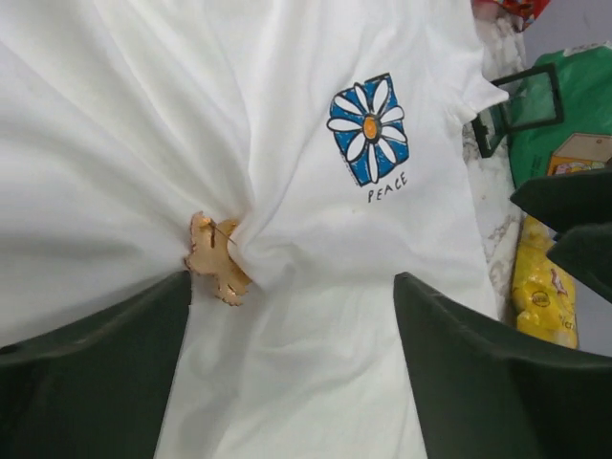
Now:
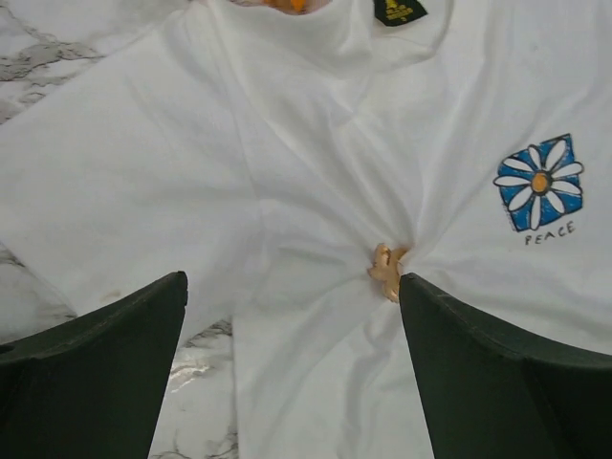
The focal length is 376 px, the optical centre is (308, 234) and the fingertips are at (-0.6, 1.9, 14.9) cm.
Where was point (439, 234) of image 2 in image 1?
[279, 193]
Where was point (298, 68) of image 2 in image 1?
out of view
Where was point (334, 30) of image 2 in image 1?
out of view
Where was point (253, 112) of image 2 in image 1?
out of view
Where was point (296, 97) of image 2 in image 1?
out of view
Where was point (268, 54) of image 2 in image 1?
out of view
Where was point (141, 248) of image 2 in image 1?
out of view
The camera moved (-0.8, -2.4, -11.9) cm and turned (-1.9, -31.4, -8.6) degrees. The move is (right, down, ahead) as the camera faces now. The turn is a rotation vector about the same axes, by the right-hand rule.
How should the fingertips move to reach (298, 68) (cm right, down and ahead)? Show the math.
Match in image 1: out of view, so can't triangulate
Depth by eye: about 26.3 cm
Right of the camera = (x - centre x) * depth / focal length = (298 - 308) * 26.3 / 376 = -0.7 cm
Down from the camera = (y - centre y) * depth / focal length = (68 - 234) * 26.3 / 376 = -11.6 cm
Offset = (right, down, depth) - fingertips = (-0.7, -11.6, 26.3) - (-0.6, 1.9, 14.9) = (-0.1, -13.5, 11.4) cm
Would closing now pinch that exact spot? no
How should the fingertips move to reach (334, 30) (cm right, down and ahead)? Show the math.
Match in image 1: out of view, so can't triangulate
Depth by eye: about 26.2 cm
Right of the camera: about 1.8 cm
Down from the camera: about -14.4 cm
Offset = (right, down, depth) - fingertips = (1.8, -14.4, 26.2) - (-0.6, 1.9, 14.9) = (2.4, -16.3, 11.3) cm
Would closing now pinch that exact spot? no
